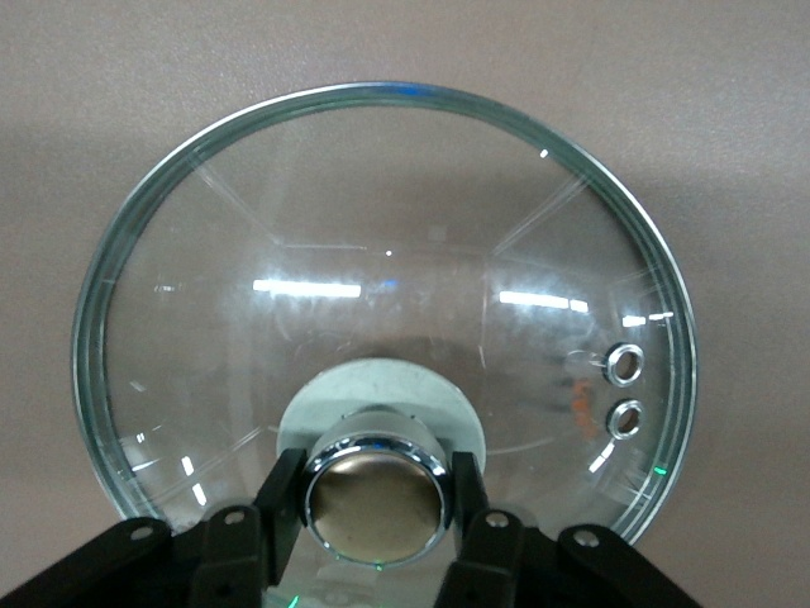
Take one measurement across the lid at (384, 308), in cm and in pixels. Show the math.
Physical size ≈ 23.1 cm
Opposite edges: (80, 301), (689, 315)
Size in pixels = sqrt((689 - 80)^2 + (315 - 301)^2) = 609 px
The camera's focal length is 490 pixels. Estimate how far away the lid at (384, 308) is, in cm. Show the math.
Depth = focal length * physical size / size in pixels = 490 * 23.1 / 609 = 18.6 cm
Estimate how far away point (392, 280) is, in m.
0.183
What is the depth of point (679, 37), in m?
0.160
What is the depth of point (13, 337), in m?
0.190
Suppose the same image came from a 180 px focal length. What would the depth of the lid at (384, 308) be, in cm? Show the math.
Depth = focal length * physical size / size in pixels = 180 * 23.1 / 609 = 6.8 cm
